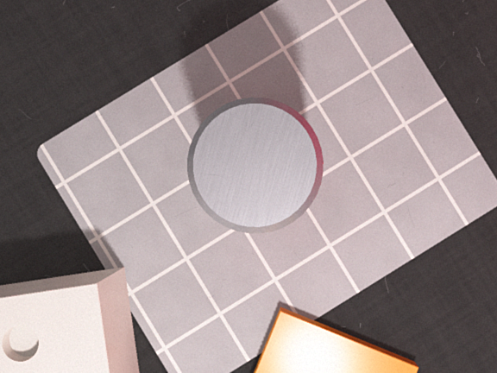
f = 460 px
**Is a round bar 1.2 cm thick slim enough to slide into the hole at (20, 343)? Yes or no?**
yes

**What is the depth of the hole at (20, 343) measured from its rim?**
0.8 cm

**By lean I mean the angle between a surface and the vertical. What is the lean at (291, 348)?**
90°

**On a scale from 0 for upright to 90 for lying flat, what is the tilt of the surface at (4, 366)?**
90°

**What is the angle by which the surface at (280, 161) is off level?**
0°

